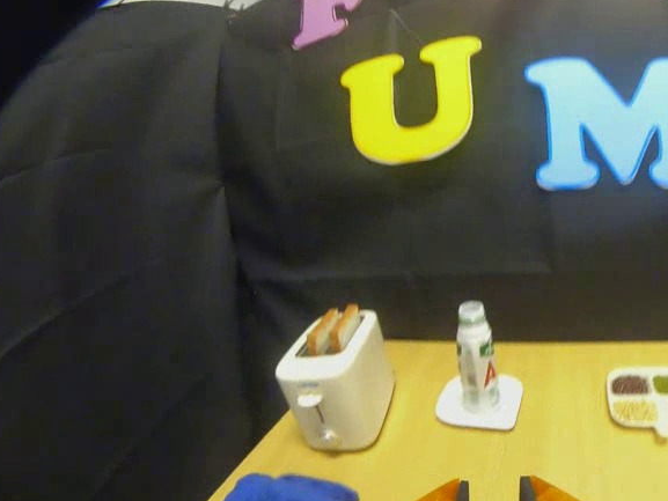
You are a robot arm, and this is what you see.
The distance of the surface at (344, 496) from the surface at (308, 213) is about 0.687 m.
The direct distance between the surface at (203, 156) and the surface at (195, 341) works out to 0.555 m.
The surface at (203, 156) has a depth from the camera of 1.002 m.
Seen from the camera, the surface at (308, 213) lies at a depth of 0.908 m.
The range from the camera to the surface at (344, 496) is 0.382 m.
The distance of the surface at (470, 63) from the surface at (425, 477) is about 0.829 m.
